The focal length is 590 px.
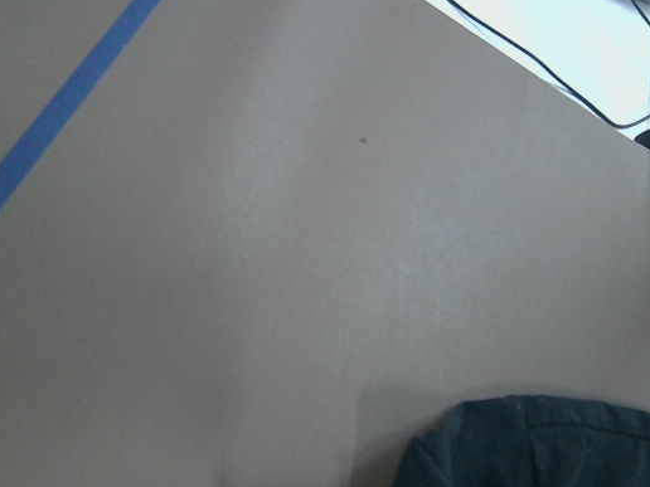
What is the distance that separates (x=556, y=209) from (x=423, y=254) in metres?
0.099

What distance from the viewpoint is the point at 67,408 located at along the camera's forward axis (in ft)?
0.634

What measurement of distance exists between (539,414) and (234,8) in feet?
0.793

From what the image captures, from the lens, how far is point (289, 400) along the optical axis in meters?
0.227

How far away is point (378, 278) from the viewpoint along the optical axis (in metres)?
0.265

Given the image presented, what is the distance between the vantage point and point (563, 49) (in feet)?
1.904

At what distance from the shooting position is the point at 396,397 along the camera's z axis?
24.7 cm

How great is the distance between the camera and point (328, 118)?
0.287 meters

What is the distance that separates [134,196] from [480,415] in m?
0.174

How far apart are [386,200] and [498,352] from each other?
8.9cm

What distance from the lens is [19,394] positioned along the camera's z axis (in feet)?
0.619

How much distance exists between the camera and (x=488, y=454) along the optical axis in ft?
0.829

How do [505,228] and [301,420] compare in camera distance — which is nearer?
[301,420]

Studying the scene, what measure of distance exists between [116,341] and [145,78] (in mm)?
116

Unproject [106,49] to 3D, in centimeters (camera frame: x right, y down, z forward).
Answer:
(-9.4, -8.4, 25.0)

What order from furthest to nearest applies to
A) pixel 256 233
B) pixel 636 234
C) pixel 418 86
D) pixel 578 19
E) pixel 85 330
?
1. pixel 578 19
2. pixel 636 234
3. pixel 418 86
4. pixel 256 233
5. pixel 85 330

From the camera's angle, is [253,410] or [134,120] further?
[134,120]

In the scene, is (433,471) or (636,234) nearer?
(433,471)

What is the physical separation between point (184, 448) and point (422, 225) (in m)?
0.151

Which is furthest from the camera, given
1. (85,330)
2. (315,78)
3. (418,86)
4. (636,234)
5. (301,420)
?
(636,234)

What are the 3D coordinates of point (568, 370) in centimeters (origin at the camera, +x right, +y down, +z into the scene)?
(11.9, 6.3, 29.2)

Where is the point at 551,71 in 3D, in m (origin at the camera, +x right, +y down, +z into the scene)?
(0.211, -0.161, 0.559)

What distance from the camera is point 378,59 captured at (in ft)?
1.039
